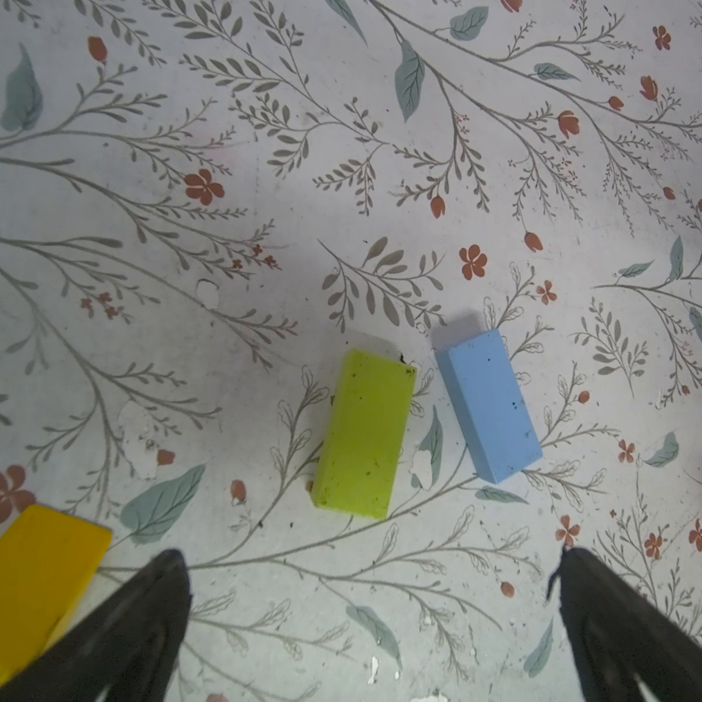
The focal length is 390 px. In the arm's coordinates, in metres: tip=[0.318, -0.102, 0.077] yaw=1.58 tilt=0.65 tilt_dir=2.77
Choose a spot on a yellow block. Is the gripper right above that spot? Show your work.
Yellow block: at (9, 601)
Spot straight below the gripper: (331, 508)
Gap right in the picture ≈ -0.097 m
Gap up in the picture ≈ -0.017 m
Picture right, in the arm's axes = (cos(yaw), sin(yaw)) = (cos(1.58), sin(1.58)) = (-0.009, 1.000)
Picture up, in the arm's axes = (-sin(yaw), cos(yaw)) = (-1.000, -0.009)
Move = gap right · picture right + gap up · picture up = -0.097 · (-0.009, 1.000) + (-0.017) · (-1.000, -0.009) = (0.018, -0.097) m
Goal = tip + move = (0.318, -0.102) + (0.018, -0.097) = (0.336, -0.199) m
Distance to move = √(0.018² + (-0.097)²) = 0.099 m
Lined up (within 0.02 m)? 0.099 ≥ 0.02, so no
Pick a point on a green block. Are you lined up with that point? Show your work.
Green block: at (367, 432)
Spot straight below the gripper: (331, 508)
Gap right in the picture ≈ 0.014 m
Gap up in the picture ≈ 0.028 m
Picture right, in the arm's axes = (cos(yaw), sin(yaw)) = (cos(1.58), sin(1.58)) = (-0.009, 1.000)
Picture up, in the arm's axes = (-sin(yaw), cos(yaw)) = (-1.000, -0.009)
Move = gap right · picture right + gap up · picture up = 0.014 · (-0.009, 1.000) + 0.028 · (-1.000, -0.009) = (-0.028, 0.014) m
Goal = tip + move = (0.318, -0.102) + (-0.028, 0.014) = (0.290, -0.088) m
Distance to move = √((-0.028)² + 0.014²) = 0.031 m
Lined up (within 0.02 m)? 0.031 ≥ 0.02, so no
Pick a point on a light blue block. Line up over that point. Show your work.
Light blue block: at (491, 407)
Spot straight below the gripper: (331, 508)
Gap right in the picture ≈ 0.072 m
Gap up in the picture ≈ 0.036 m
Picture right, in the arm's axes = (cos(yaw), sin(yaw)) = (cos(1.58), sin(1.58)) = (-0.009, 1.000)
Picture up, in the arm's axes = (-sin(yaw), cos(yaw)) = (-1.000, -0.009)
Move = gap right · picture right + gap up · picture up = 0.072 · (-0.009, 1.000) + 0.036 · (-1.000, -0.009) = (-0.037, 0.072) m
Goal = tip + move = (0.318, -0.102) + (-0.037, 0.072) = (0.281, -0.030) m
Distance to move = √((-0.037)² + 0.072²) = 0.081 m
Lined up already (within 0.02 m)? 0.081 ≥ 0.02, so no
